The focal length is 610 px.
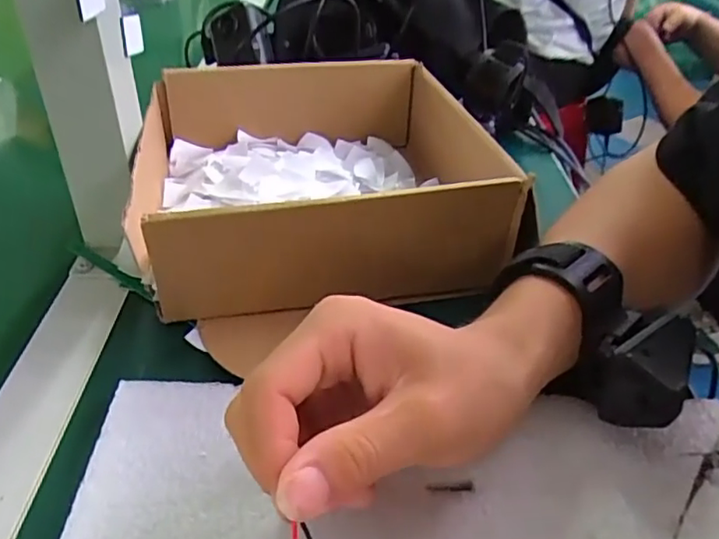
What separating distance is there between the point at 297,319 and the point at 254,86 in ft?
0.70

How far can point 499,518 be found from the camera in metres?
0.24

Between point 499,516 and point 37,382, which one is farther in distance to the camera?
point 37,382

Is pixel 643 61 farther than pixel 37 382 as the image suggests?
Yes

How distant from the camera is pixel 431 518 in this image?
0.24m

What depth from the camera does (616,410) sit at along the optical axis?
0.27 meters

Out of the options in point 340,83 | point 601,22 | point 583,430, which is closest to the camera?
point 583,430

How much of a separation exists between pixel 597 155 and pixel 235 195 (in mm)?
1229

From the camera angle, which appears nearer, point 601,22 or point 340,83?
point 340,83

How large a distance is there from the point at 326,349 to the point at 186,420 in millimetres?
102

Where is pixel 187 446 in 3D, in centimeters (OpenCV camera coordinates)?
(-7.4, 7.6, 25.5)

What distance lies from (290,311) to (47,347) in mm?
129

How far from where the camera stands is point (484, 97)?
0.48 meters

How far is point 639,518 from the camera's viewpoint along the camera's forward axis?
244 millimetres

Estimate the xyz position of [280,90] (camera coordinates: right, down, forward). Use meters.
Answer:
(-0.063, -0.140, 0.471)

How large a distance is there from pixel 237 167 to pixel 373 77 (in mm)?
138

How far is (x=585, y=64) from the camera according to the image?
4.385ft

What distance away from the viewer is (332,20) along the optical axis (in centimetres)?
54.0

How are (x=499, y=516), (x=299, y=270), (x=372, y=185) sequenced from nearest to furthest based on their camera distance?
(x=499, y=516) → (x=299, y=270) → (x=372, y=185)

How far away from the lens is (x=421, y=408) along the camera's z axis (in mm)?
196

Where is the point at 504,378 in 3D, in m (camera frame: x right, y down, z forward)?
(0.052, 0.040, 0.222)

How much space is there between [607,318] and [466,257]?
0.09 meters

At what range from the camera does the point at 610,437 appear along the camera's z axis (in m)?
0.28
